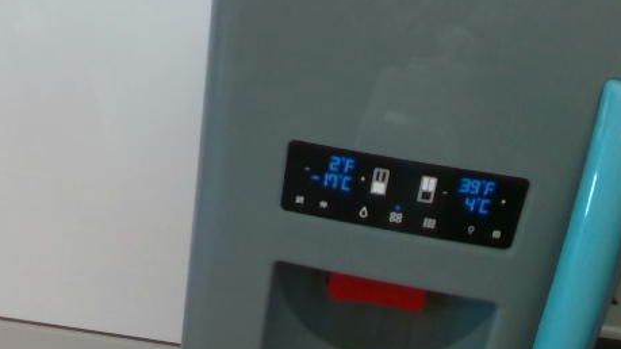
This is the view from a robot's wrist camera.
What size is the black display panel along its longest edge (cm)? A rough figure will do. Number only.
8
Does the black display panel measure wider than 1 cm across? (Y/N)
Y.
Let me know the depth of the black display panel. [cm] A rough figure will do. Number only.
29
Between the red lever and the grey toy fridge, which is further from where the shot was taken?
red lever
